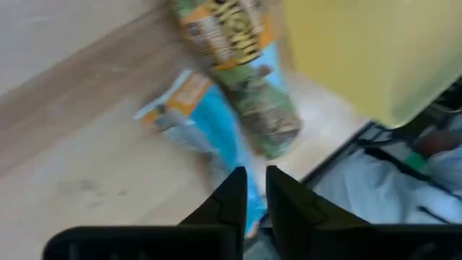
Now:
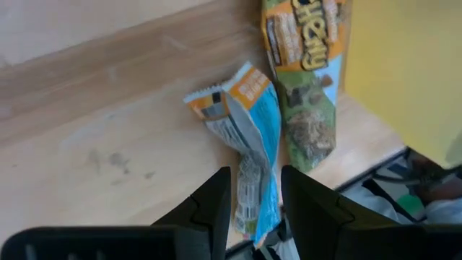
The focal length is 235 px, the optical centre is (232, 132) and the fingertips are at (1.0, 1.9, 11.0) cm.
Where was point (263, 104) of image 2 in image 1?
[206, 106]
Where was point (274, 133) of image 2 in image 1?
[224, 130]
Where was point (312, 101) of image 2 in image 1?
[257, 91]
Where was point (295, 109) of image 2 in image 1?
[244, 102]
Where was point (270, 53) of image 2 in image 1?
[203, 56]
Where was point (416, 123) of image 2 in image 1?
[362, 92]
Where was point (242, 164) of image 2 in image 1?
[211, 162]
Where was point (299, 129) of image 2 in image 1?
[256, 119]
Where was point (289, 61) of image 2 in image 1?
[221, 59]
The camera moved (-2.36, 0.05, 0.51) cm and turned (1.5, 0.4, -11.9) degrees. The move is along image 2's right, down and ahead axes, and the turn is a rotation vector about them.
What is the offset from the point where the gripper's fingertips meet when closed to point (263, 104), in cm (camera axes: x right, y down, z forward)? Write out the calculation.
In image 1: (206, 106)
Lens distortion: small
Without the rotation = (206, 106) rotated by (-1.5, -0.4, 11.9) degrees = (210, 107)
Shift in x = 210 - 263 = -53 px
Pixels from centre = 210 - 232 = -22 px
Depth = (focal length * move right - pixels from centre * move ahead) / shift = (235 * (-2.36) - (-22) * 0.51) / (-53) = (-554.6 - (-11.22)) / (-53) = -543.38 / (-53) = 10.3 cm
Right of the camera = (x - centre x) * depth / focal length = (263 - 232) * 10.3 / 235 = 1.4 cm
Down from the camera = (y - centre y) * depth / focal length = (104 - 132) * 10.3 / 235 = -1.2 cm
From the fingertips = (right, down, depth) - fingertips = (1.4, -1.2, 10.3) - (1.0, 1.9, 11.0) = (0.4, -3.1, -0.7) cm
Would closing now pinch that exact spot? no
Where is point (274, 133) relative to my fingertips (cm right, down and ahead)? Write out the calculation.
In image 1: (224, 130)
Lens distortion: small
Without the rotation = (224, 130) rotated by (-1.5, -0.4, 11.9) degrees = (222, 134)
Shift in x = 222 - 274 = -52 px
Pixels from centre = 222 - 232 = -10 px
Depth = (focal length * move right - pixels from centre * move ahead) / shift = (235 * (-2.36) - (-10) * 0.51) / (-52) = (-554.6 - (-5.1)) / (-52) = -549.5 / (-52) = 10.6 cm
Right of the camera = (x - centre x) * depth / focal length = (274 - 232) * 10.6 / 235 = 1.9 cm
Down from the camera = (y - centre y) * depth / focal length = (133 - 132) * 10.6 / 235 = 0.0 cm
From the fingertips = (right, down, depth) - fingertips = (1.9, 0.0, 10.6) - (1.0, 1.9, 11.0) = (0.9, -1.9, -0.4) cm
Would closing now pinch that exact spot? no
